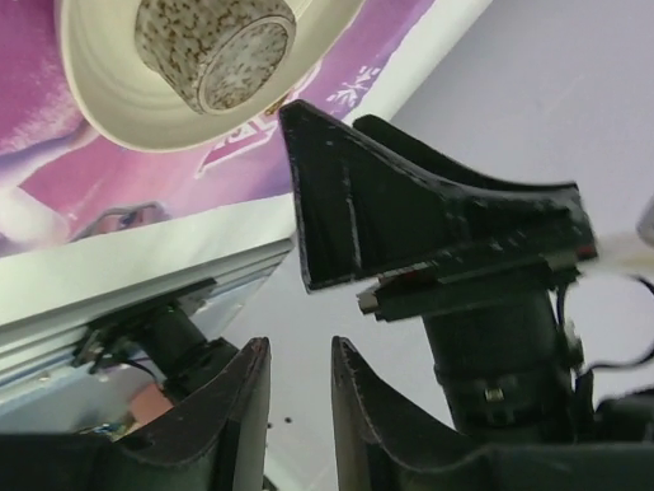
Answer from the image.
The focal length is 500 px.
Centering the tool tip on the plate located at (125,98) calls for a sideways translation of 8.6 cm left.
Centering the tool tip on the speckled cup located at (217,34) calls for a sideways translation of 3.5 cm left.
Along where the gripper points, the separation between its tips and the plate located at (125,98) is 14.3 cm.
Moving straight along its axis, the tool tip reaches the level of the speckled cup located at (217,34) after 13.0 cm.
